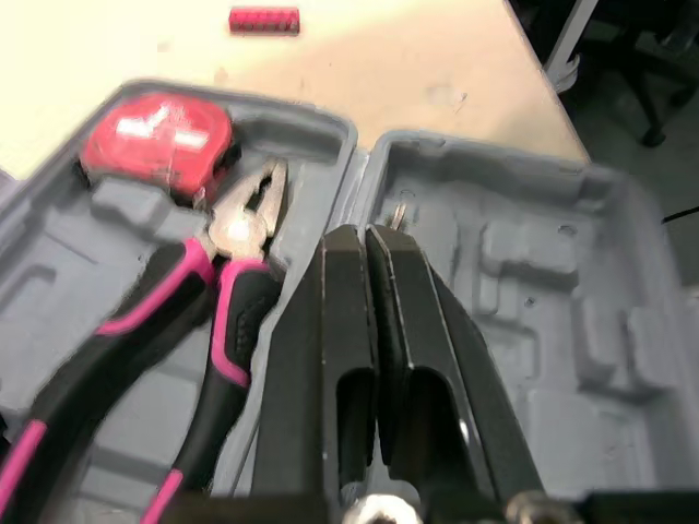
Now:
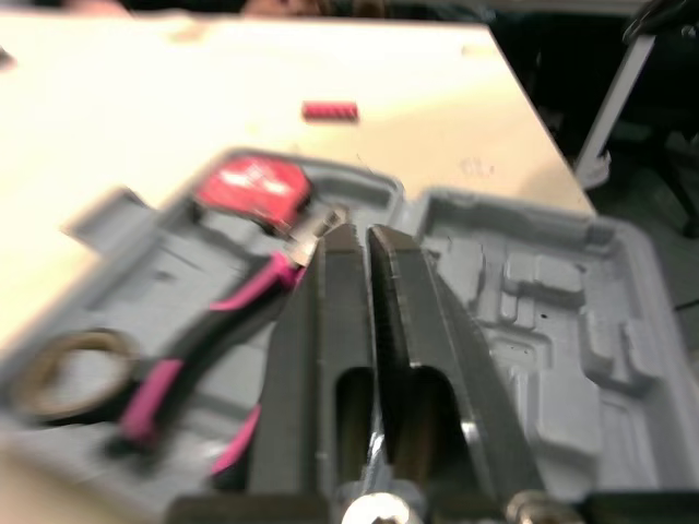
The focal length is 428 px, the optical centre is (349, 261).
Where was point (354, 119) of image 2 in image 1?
[297, 33]
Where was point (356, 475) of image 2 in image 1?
on the gripper
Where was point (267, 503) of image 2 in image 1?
on the gripper
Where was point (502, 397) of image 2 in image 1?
on the gripper
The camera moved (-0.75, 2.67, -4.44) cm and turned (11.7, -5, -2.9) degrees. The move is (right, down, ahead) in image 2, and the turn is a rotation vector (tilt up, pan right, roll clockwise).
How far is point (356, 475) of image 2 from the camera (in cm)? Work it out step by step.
Match in image 1: it moves with the camera, so can't triangulate
Depth by eye ≈ 6.5 cm
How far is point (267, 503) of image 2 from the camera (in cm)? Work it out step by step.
Match in image 1: it moves with the camera, so can't triangulate
Depth by eye ≈ 5.0 cm
